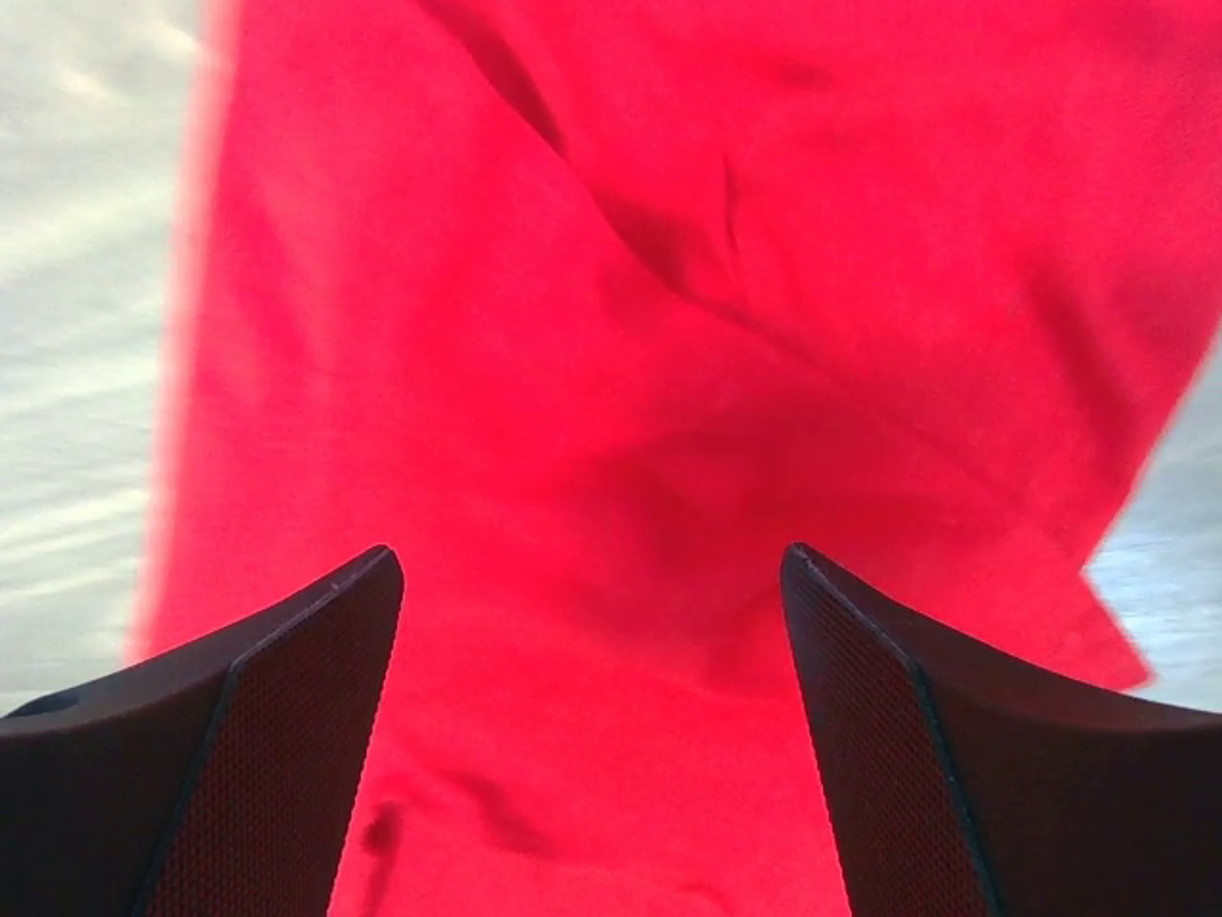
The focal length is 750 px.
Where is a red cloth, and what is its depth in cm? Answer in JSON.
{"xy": [592, 300], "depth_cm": 19.5}
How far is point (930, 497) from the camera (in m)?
0.184
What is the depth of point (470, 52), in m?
0.192
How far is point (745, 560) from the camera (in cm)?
19.8
